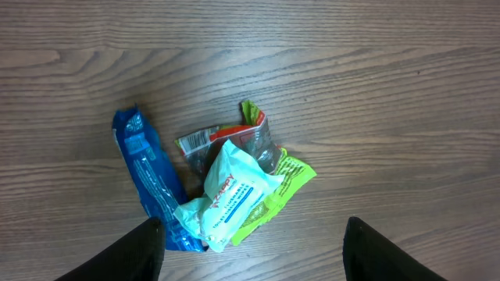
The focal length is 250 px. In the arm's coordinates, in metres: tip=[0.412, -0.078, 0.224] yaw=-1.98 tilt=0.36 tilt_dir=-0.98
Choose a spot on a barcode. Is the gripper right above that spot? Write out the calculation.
Barcode: at (195, 140)
Spot straight below the gripper: (218, 150)
Gap right in the image ≈ -0.022 m
Gap up in the image ≈ 0.001 m
Image right, in the arm's axes = (cos(yaw), sin(yaw)) = (cos(-1.98), sin(-1.98)) = (-0.398, -0.917)
Image up, in the arm's axes = (-sin(yaw), cos(yaw)) = (0.917, -0.398)
Move = gap right * image right + gap up * image up = -0.022 * (-0.398, -0.917) + 0.001 * (0.917, -0.398) = (0.010, 0.020) m
Goal = tip + move = (0.412, -0.078) + (0.010, 0.020) = (0.422, -0.058) m
Length of the move = sqrt(0.010^2 + 0.020^2) = 0.022 m
Lined up (within 0.02 m)? 0.022 >= 0.02, so no
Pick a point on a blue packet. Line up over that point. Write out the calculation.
Blue packet: at (155, 178)
Spot straight below the gripper: (218, 150)
Gap right in the image ≈ -0.067 m
Gap up in the image ≈ -0.037 m
Image right, in the arm's axes = (cos(yaw), sin(yaw)) = (cos(-1.98), sin(-1.98)) = (-0.398, -0.917)
Image up, in the arm's axes = (-sin(yaw), cos(yaw)) = (0.917, -0.398)
Move = gap right * image right + gap up * image up = -0.067 * (-0.398, -0.917) + (-0.037) * (0.917, -0.398) = (-0.007, 0.076) m
Goal = tip + move = (0.412, -0.078) + (-0.007, 0.076) = (0.405, -0.002) m
Length of the move = sqrt((-0.007)^2 + 0.076^2) = 0.076 m
Lined up to begin with (within 0.02 m)? 0.076 >= 0.02, so no
